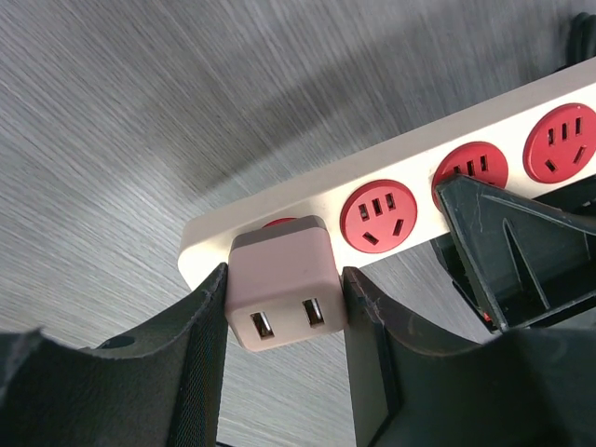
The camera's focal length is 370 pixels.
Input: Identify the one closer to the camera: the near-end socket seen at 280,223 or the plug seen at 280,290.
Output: the plug
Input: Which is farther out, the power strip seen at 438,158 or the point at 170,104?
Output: the point at 170,104
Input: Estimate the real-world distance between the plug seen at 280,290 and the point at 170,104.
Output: ~0.128 m
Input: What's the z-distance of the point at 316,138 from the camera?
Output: ~0.237 m
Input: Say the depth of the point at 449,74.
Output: ~0.250 m
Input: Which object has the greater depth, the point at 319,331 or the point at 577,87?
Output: the point at 577,87
